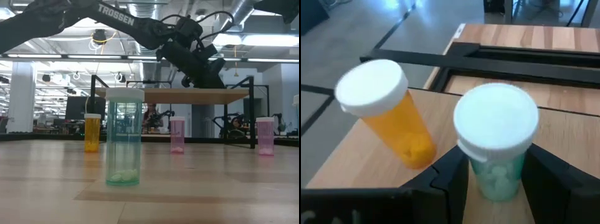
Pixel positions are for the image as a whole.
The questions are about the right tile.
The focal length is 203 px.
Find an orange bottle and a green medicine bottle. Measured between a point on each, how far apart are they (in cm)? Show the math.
Orange bottle: pixel (388, 112), depth ≈ 7.6 cm
Green medicine bottle: pixel (495, 134), depth ≈ 5.7 cm
Gap in the image plane ≈ 3.9 cm
Depth gap = 7.6 − 5.7 = 1.9 cm
Straight-line distance = √(gap in the image plane² + depth gap²) = √(3.9² + 1.9²) = 4.3 cm
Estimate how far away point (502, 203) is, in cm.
9.9
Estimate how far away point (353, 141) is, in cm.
13.2
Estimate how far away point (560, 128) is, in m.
0.122
